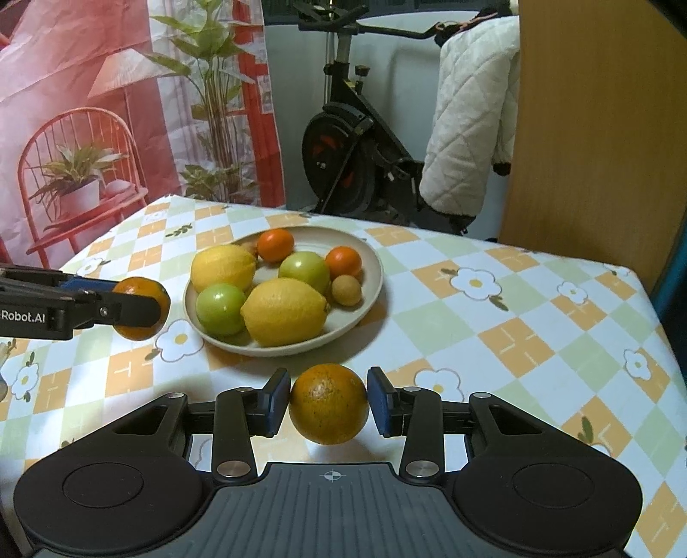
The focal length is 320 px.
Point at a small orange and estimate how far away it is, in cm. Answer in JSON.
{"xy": [275, 245], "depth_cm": 34.5}
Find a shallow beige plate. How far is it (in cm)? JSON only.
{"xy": [311, 239], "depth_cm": 37.3}
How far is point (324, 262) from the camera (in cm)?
28.4
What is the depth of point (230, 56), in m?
0.790
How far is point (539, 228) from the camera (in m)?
0.446
